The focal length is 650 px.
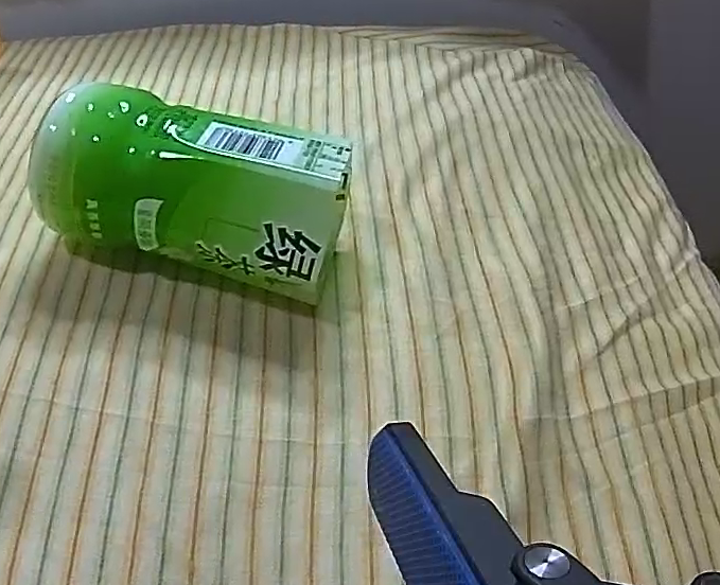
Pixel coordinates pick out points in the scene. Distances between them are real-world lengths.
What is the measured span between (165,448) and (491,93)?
266mm

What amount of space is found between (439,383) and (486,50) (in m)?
0.252

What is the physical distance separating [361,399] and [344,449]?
0.020 m

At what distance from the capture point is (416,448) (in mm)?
112

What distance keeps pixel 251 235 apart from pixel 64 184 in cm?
7.2

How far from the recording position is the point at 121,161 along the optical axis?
21.4 centimetres

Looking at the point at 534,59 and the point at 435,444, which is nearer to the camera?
the point at 435,444

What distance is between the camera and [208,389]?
221mm

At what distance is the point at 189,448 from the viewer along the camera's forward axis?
0.205m

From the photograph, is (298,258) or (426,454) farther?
(298,258)

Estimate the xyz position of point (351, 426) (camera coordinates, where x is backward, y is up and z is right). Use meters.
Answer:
(-0.219, -0.045, -0.002)

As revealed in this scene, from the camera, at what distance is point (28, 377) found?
0.210 m

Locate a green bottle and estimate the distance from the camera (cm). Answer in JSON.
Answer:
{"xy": [192, 204], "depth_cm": 21.9}

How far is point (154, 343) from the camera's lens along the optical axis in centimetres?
22.8

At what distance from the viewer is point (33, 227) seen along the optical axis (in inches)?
10.23

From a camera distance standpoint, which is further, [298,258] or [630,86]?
[630,86]

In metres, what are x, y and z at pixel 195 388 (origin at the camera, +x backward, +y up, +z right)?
(-0.220, -0.034, -0.056)

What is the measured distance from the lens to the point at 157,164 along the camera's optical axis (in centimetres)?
21.5
